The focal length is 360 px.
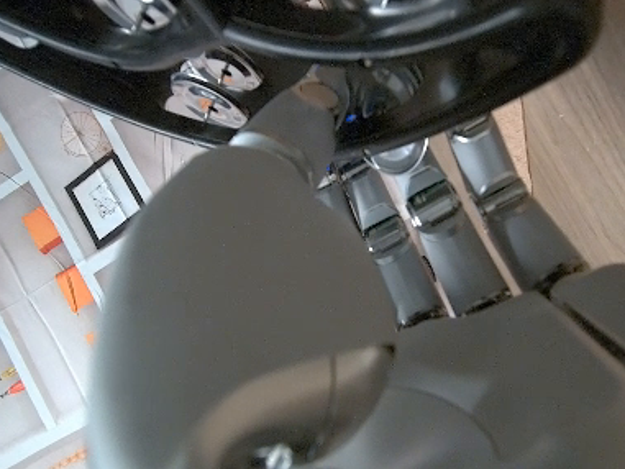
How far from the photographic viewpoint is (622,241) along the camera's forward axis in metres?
0.193

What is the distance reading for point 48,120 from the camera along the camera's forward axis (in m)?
0.630

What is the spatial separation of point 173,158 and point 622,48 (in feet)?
1.907

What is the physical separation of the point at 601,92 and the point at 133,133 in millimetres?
619

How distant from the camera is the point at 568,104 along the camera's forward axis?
6.93 inches

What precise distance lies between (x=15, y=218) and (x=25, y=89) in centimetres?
18.7

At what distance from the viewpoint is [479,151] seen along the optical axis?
0.385ft

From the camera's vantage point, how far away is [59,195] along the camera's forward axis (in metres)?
0.631

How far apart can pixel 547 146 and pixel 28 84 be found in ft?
2.426

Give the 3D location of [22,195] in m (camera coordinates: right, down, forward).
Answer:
(-0.448, -0.057, 0.640)

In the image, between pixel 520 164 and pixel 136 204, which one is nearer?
pixel 520 164

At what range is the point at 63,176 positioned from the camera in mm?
630

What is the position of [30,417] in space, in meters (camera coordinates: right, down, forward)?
(-0.438, 0.265, 0.647)

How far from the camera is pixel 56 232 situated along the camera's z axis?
0.634 metres

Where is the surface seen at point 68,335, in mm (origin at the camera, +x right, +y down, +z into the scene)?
(-378, 145, 636)

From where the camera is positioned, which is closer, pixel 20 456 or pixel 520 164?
pixel 520 164

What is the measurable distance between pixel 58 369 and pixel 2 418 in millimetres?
115

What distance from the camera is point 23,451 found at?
65.0 centimetres

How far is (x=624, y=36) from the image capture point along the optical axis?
0.127 metres

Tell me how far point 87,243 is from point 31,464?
0.335m
